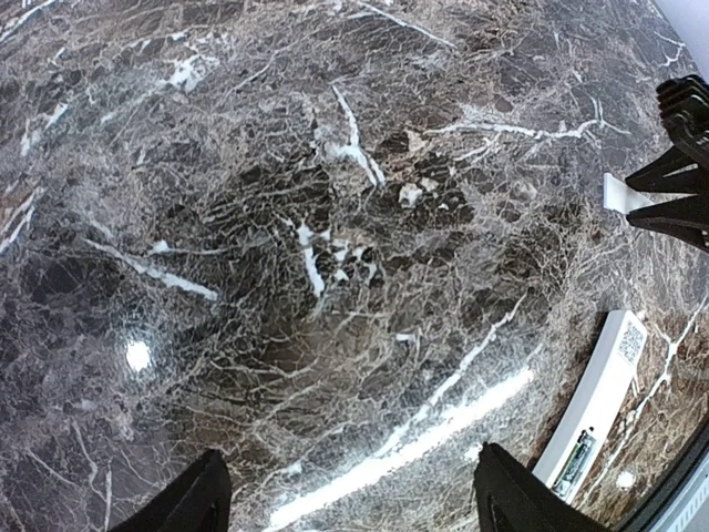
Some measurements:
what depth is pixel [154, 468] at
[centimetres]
17.1 cm
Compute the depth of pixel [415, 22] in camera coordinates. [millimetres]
242 mm
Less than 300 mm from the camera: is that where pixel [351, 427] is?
yes
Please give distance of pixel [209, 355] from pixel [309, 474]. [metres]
0.085 m
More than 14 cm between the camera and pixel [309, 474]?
yes
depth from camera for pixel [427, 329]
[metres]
0.210 m
